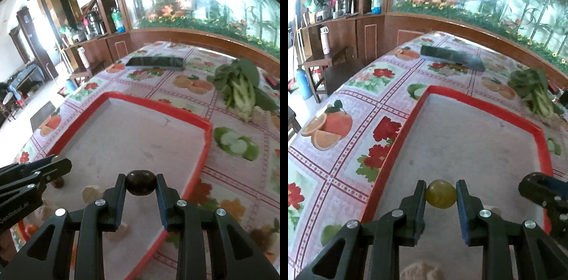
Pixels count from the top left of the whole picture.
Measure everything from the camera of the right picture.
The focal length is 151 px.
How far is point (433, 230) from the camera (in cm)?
13.0
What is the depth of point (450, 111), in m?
0.22
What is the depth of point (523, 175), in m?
0.19
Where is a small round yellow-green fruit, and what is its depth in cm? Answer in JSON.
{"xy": [441, 194], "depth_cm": 11.1}
